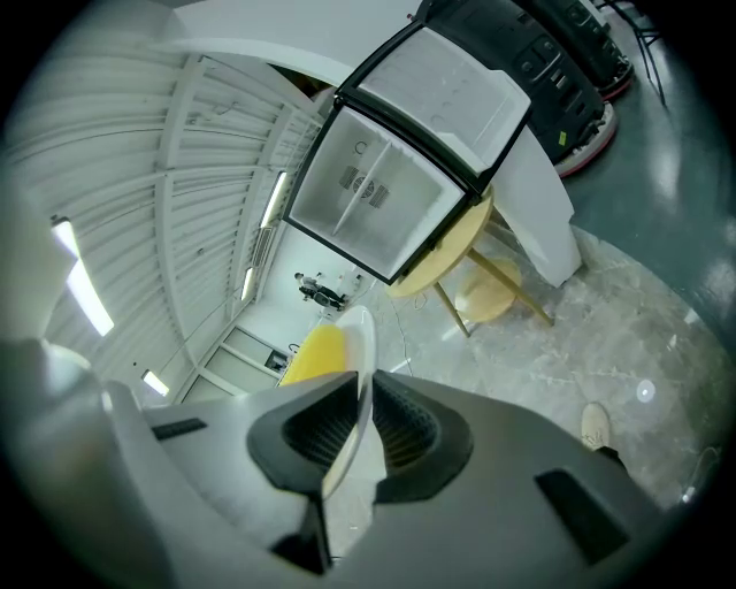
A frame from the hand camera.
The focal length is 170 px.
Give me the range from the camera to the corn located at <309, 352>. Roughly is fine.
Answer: ~5 inches
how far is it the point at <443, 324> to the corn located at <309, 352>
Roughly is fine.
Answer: ~53 inches
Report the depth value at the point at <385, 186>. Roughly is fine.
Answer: ~25 inches
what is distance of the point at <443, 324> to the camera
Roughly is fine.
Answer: ~51 inches
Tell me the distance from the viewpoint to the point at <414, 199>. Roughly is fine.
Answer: ~25 inches
